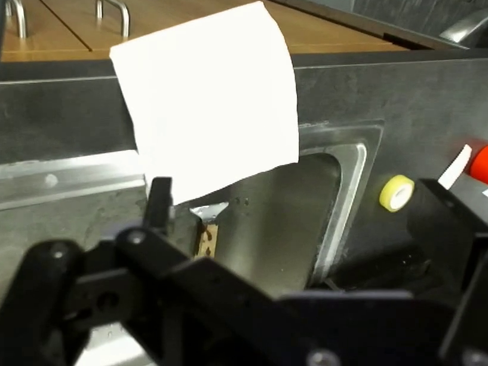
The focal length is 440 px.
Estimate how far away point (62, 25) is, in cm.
50.4
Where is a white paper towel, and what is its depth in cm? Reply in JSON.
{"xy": [205, 72], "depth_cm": 33.0}
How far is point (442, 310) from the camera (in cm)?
9.2
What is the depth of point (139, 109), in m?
0.310
